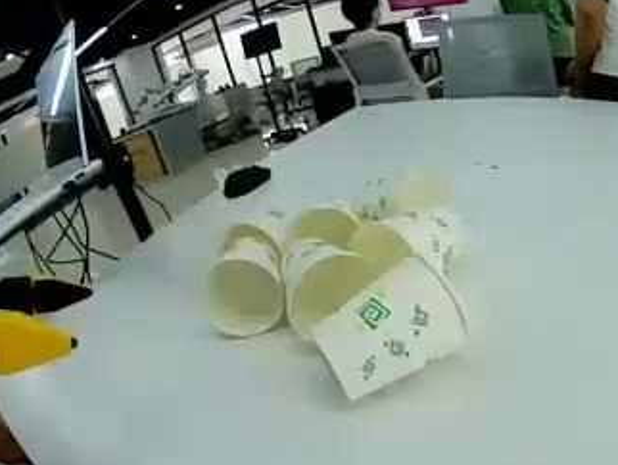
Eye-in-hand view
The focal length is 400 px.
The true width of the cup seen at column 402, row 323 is 6 centimeters.
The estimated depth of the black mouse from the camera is 70 centimeters.
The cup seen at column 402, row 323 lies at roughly 23 centimeters from the camera.
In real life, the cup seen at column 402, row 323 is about 8 centimeters long.
